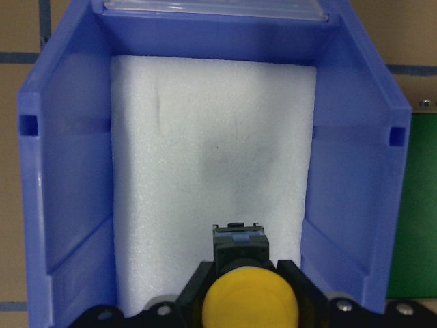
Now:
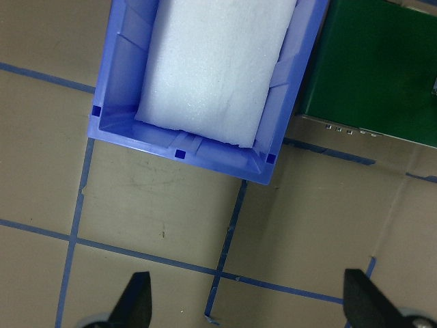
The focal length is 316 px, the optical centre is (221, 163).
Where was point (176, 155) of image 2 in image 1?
out of view
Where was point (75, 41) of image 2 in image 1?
[6, 251]
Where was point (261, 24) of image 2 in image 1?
[269, 175]
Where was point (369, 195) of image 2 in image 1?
out of view
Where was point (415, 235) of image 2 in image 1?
out of view
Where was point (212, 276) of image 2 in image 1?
out of view
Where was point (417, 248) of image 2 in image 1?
out of view
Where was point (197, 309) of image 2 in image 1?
out of view
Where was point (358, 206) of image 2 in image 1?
out of view
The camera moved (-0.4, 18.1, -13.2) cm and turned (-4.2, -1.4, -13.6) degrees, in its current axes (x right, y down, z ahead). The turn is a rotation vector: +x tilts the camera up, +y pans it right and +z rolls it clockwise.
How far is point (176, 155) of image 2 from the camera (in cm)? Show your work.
Match in image 1: out of view, so can't triangulate
Depth by eye ≈ 33.3 cm
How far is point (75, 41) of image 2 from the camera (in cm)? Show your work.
Match in image 1: (6, 251)
Lens distortion: small
With the camera's turn undone = (6, 251) rotated by (4.2, 1.4, 13.6) degrees = (8, 175)
Parallax in y = 175 − 41 = 134 px
Pixels from centre = 175 − 163 = 12 px
Depth = (focal length × move down − pixels from centre × move ahead) ÷ parallax = (316 × 18.1 − 12 × (-13.2)) ÷ 134 = (5719.6 − (-158.4)) ÷ 134 = 5878 ÷ 134 = 43.9 cm
